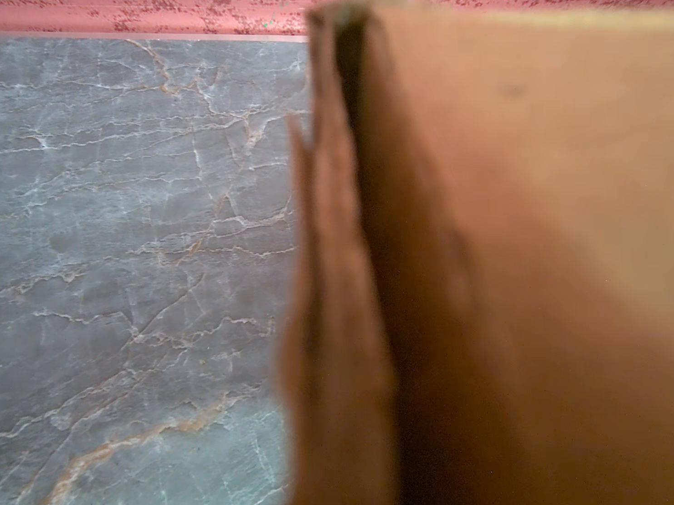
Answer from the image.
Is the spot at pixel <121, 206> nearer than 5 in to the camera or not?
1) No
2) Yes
1) No
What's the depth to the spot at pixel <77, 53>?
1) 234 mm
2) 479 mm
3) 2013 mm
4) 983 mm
1) 234 mm
